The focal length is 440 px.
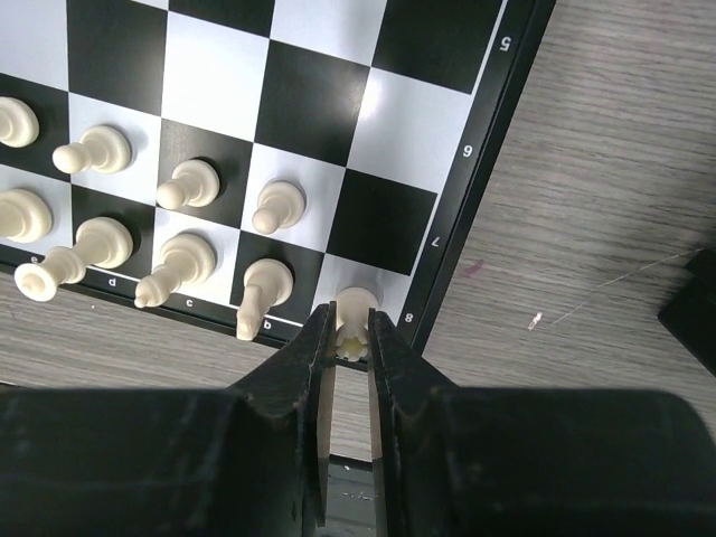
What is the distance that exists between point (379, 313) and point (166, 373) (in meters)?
0.127

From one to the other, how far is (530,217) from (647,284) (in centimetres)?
5.4

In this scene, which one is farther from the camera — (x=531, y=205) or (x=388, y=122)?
(x=531, y=205)

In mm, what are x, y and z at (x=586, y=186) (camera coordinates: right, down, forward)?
(81, -29, 155)

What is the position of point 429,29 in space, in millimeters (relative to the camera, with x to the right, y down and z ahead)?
(20, -69, 126)

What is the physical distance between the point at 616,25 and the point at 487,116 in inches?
1.96

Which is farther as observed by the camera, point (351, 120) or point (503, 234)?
point (503, 234)

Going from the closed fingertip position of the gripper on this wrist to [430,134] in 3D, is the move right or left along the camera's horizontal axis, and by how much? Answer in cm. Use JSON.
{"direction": "right", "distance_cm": 2.5}

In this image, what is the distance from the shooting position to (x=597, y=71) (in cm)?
14.0

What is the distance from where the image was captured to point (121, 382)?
0.701 ft

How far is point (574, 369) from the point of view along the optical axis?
0.612 ft

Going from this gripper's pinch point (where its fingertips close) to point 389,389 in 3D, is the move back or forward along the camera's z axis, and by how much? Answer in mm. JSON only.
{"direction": "back", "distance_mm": 70}

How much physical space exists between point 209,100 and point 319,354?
9.1cm

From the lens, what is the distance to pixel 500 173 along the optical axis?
15.6 centimetres

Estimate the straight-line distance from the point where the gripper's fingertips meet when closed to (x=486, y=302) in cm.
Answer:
6.1

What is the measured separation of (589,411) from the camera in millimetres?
33

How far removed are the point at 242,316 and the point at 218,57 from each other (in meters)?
0.080

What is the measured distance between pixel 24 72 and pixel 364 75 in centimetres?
11.1

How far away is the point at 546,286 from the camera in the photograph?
0.564 ft

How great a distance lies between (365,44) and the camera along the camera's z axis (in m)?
0.129

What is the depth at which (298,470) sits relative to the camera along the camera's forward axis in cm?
6.0

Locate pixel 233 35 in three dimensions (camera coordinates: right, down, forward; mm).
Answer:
(-38, -70, 131)

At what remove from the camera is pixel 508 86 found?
0.428 ft

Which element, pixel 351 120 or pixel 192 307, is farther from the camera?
pixel 192 307

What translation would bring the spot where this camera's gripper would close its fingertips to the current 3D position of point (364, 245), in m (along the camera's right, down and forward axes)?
(0.004, -0.026, 0.005)
